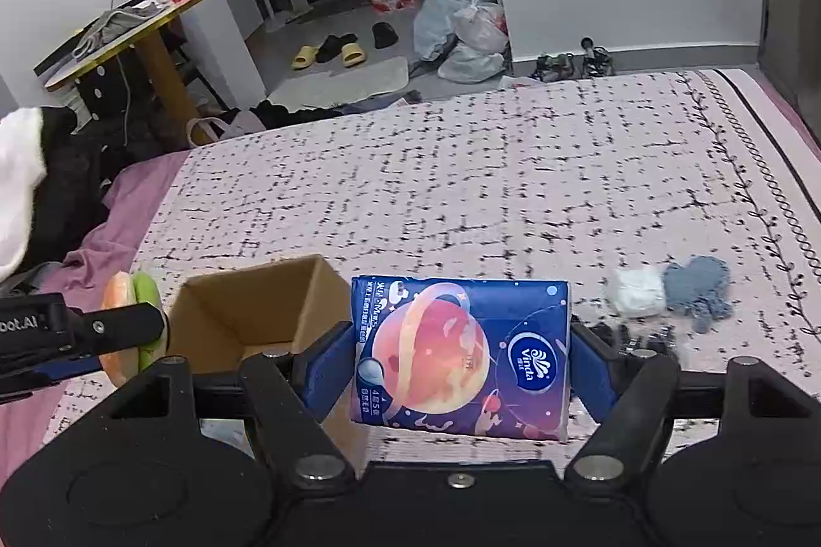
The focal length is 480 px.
If only the right half of the picture were kept, would the part of the box at pixel x=225, y=318 be cropped out? Return JSON.

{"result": "yes"}

If you read the photo like a line of Hebrew text, does the blue cloth at pixel x=695, y=289 come after or before the middle? Return JSON.

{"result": "before"}

Were the photo reflected across its horizontal midline, where would the box at pixel x=225, y=318 end up, right or left? Return JSON.

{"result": "left"}

